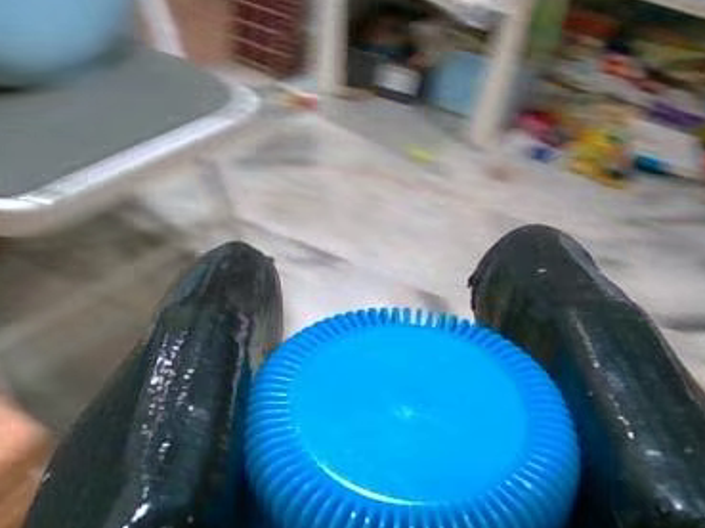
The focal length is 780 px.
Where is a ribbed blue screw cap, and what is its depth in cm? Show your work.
Position in the image: (413, 460)
Edges: (253, 488), (574, 488)
Size in pixels = 574 − 253 = 321 px
Actual size ≈ 2.6 cm
Distance from the camera = focal length × actual size ÷ size in pixels = 780 × 2.6 ÷ 321 = 6.3 cm
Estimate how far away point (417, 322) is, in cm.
7.8
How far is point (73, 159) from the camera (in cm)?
85.2
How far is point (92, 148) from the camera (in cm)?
87.1
